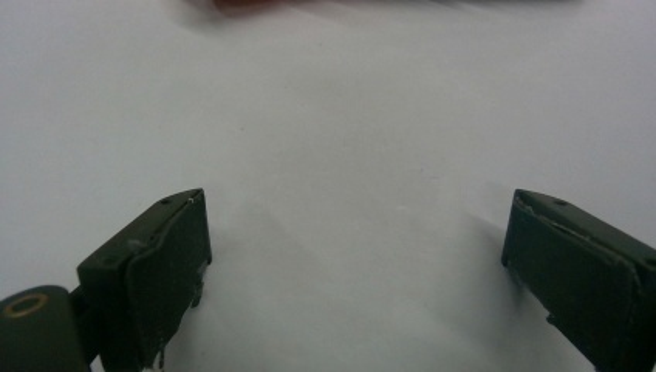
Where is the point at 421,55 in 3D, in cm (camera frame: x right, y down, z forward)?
(4.2, -5.8, 14.9)

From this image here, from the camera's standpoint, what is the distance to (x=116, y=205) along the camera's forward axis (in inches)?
4.49

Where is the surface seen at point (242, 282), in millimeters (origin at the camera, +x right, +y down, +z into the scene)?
(-27, 30, 105)

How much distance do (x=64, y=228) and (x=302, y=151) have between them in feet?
0.273

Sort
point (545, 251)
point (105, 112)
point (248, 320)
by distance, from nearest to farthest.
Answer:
point (545, 251) → point (248, 320) → point (105, 112)

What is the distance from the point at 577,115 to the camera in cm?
13.7

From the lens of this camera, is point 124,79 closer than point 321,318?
No

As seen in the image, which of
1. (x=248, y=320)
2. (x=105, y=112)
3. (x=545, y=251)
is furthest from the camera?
(x=105, y=112)

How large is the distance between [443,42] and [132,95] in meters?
0.135

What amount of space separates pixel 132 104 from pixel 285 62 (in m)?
0.064

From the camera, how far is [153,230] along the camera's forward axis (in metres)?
0.068

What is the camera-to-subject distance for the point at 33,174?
0.387 ft

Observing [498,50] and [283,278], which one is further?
[498,50]

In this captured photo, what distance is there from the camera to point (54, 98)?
0.438ft

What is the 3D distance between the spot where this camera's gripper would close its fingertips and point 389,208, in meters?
0.014

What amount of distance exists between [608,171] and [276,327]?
133 mm

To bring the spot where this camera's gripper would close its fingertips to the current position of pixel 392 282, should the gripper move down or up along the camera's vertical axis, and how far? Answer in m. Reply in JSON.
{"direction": "down", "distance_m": 0.024}

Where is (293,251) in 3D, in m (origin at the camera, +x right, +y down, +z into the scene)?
(-0.011, 0.022, 0.110)

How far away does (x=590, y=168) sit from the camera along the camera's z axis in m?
0.126

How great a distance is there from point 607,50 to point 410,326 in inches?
6.15

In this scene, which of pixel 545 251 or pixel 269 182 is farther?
pixel 269 182

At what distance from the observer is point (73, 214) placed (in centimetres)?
11.2

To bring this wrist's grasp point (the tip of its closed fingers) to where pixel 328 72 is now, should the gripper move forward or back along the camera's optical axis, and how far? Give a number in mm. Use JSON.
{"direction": "forward", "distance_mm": 31}

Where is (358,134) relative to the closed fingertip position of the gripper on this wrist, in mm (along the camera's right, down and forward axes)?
(3, -26, 18)

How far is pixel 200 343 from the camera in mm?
97

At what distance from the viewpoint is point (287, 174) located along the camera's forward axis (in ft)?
0.399

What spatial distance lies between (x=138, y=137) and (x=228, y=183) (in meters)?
0.041
